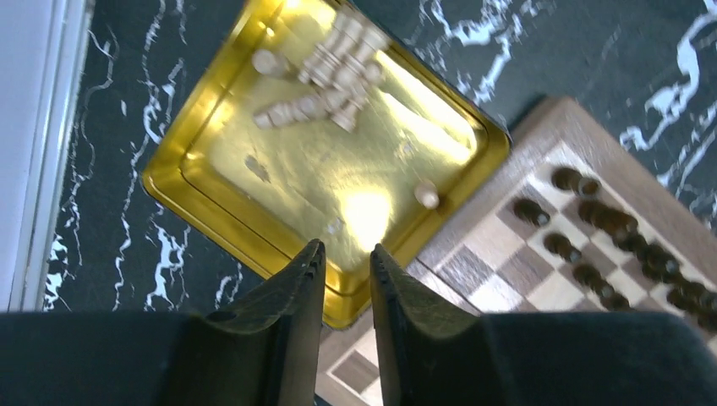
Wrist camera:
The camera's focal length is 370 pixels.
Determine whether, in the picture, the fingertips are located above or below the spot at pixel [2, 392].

Above.

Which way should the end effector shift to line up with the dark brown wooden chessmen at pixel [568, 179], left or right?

Right.

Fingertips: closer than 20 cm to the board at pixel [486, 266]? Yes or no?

Yes.

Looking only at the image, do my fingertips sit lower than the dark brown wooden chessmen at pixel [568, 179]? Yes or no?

Yes.

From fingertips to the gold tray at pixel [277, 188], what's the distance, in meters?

0.14 m.

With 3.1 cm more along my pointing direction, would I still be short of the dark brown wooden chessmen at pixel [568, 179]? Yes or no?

Yes.

